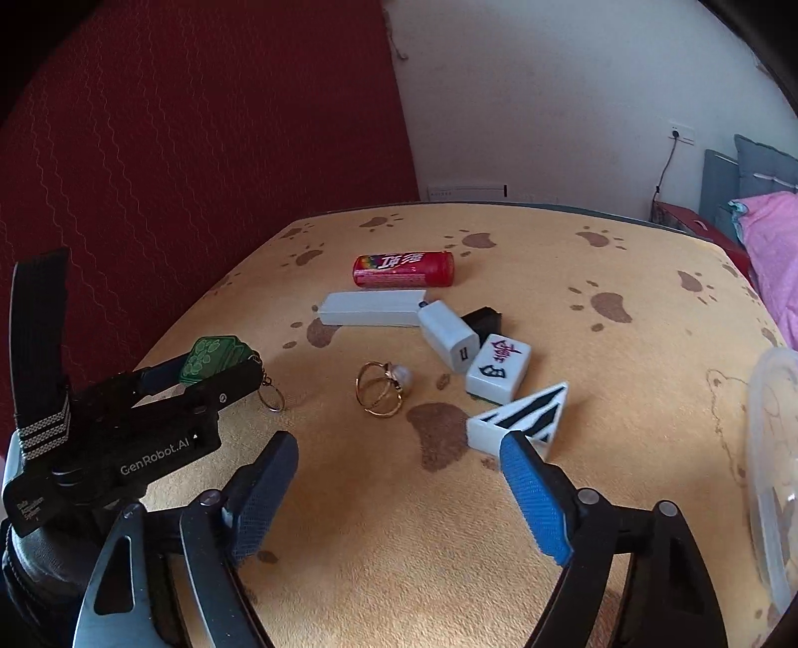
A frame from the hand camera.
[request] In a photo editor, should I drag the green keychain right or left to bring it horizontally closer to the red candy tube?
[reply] right
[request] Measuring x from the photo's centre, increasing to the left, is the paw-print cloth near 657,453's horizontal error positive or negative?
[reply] negative
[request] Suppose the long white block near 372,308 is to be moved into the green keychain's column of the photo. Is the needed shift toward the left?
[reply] yes
